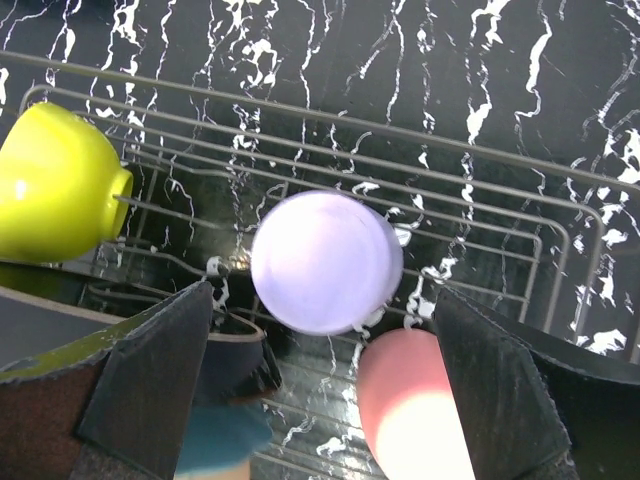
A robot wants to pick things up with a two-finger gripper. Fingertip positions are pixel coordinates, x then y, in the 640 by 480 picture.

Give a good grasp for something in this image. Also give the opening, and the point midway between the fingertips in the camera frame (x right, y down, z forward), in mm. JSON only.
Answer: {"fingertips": [[320, 348], [335, 182]], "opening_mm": 82, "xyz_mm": [2, 10, 195]}

